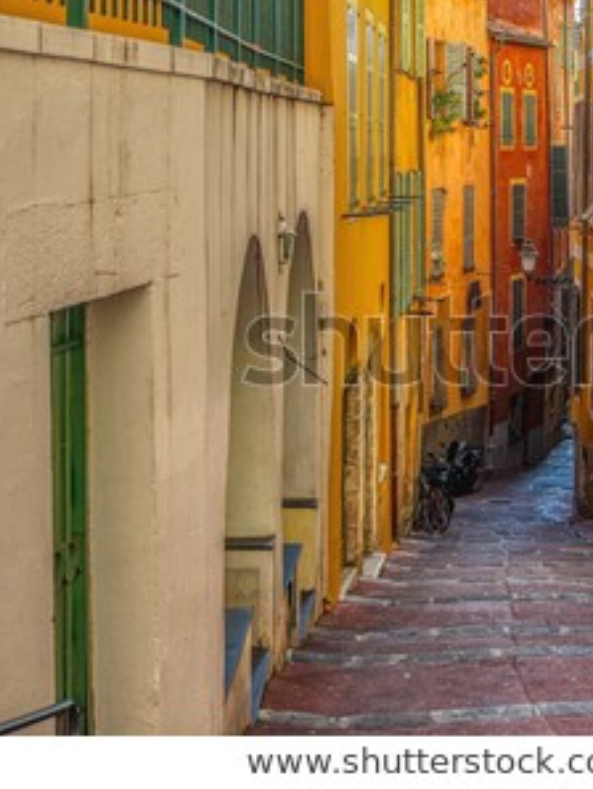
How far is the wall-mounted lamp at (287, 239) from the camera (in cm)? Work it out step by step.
Edge pixels: (286, 216), (286, 265)
Physical span: about 29.7 cm
Span in pixels = 265 - 216 = 49 px
Focal length: about 1980 px
Distance = focal length * physical span / span in pixels = 1980 * 29.7 / 49 = 1200.1 cm
